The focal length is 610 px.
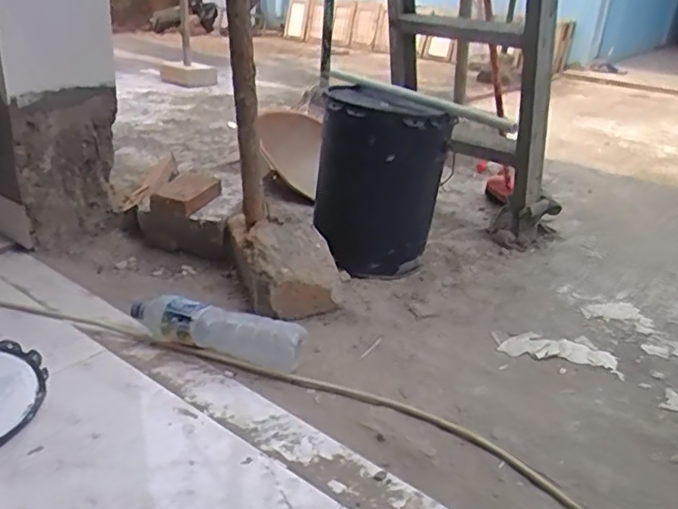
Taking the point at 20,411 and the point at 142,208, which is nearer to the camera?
the point at 20,411

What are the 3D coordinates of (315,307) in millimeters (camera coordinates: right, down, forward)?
(-48, 106, 1225)

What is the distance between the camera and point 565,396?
1.000 meters

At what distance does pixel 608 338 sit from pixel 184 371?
80.8 cm

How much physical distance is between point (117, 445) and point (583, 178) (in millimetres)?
1843

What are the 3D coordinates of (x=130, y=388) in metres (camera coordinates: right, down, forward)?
(-0.324, 0.208, 0.942)

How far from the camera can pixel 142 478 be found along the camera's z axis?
0.763 meters

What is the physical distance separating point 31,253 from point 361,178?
0.752m

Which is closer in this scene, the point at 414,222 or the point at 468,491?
the point at 468,491

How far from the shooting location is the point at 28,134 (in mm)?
1256

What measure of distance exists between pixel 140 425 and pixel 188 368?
0.556 feet

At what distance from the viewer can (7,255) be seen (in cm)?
133.1

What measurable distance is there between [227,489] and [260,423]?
0.149 metres

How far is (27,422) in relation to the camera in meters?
0.833

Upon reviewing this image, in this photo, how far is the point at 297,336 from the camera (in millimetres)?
1010

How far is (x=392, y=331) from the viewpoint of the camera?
1178mm

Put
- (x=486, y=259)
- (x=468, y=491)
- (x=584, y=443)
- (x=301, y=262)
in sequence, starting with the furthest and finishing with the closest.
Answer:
(x=486, y=259), (x=301, y=262), (x=584, y=443), (x=468, y=491)

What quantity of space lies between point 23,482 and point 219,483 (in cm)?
23.6

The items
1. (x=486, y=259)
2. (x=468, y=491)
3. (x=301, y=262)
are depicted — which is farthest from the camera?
(x=486, y=259)

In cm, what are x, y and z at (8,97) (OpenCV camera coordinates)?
(-66.1, -31.4, 121.6)

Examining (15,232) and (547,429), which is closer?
(547,429)

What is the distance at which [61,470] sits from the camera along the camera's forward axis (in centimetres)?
76.6

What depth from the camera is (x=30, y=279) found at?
1.247 meters
